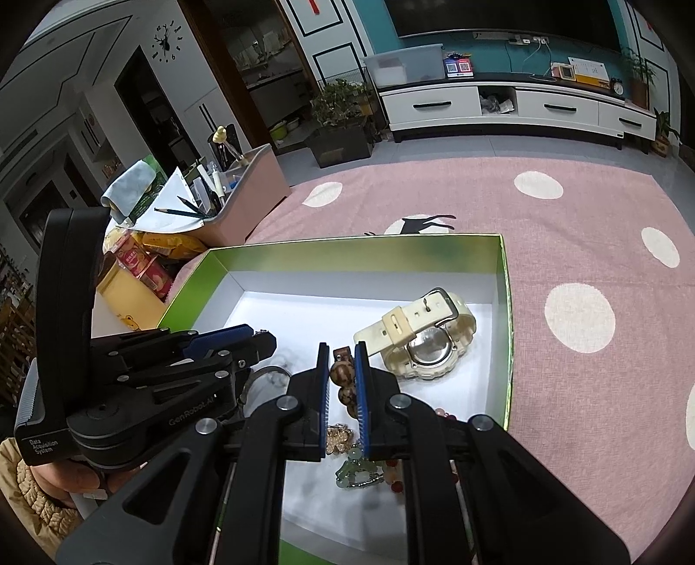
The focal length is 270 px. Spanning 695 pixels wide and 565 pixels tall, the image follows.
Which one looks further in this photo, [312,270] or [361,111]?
[361,111]

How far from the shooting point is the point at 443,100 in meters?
1.23

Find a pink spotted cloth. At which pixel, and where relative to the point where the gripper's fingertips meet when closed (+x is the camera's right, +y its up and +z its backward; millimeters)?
(564, 208), offset (259, 124, -97)

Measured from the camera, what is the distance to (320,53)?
4.613ft

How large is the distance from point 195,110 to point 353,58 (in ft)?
5.77

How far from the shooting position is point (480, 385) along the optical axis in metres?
0.15

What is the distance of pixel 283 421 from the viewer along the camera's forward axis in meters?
0.07

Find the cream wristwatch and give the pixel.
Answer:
(417, 334)

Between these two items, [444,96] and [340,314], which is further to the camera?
[444,96]

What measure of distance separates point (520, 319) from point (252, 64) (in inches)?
171.94

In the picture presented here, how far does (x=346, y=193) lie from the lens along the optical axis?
385 mm

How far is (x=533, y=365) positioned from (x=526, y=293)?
66mm

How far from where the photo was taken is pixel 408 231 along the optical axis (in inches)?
11.42

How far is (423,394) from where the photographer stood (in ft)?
0.55

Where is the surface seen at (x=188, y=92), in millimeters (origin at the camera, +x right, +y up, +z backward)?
(-1588, 1933, -1863)

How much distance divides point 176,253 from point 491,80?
5.573ft

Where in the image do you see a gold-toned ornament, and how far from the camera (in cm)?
[338,434], 15.6 cm

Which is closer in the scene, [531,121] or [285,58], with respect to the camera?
[531,121]

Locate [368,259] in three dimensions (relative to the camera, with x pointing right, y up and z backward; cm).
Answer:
(1.8, 1.7, -19.9)

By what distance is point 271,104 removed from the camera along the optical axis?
8.408 ft
